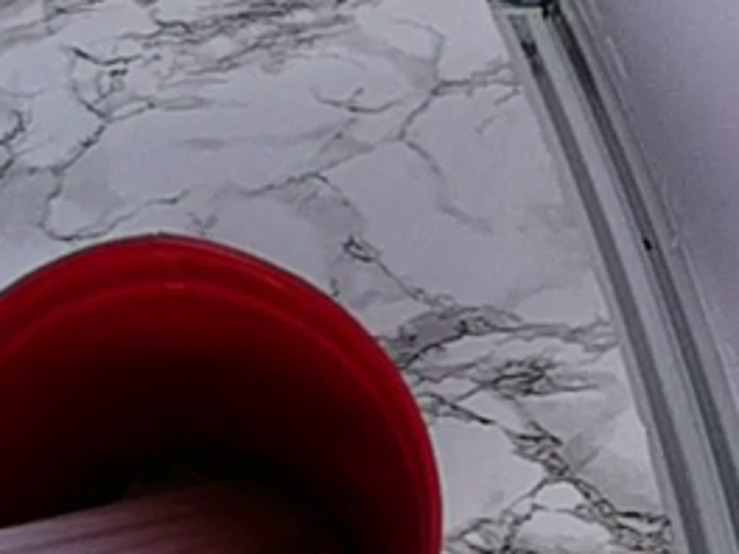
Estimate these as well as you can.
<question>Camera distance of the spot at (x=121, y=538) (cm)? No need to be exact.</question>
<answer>Approx. 21 cm.</answer>
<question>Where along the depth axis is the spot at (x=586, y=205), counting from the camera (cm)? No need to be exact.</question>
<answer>Approx. 42 cm.</answer>
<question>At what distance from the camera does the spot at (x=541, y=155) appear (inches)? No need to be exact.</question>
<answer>Approx. 16 in.</answer>
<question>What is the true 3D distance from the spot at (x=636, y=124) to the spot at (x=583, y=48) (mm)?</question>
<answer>Approx. 46 mm.</answer>
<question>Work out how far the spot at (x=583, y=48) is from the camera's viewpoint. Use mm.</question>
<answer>Approx. 475 mm.</answer>
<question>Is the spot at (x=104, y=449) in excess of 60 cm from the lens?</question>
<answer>No.</answer>
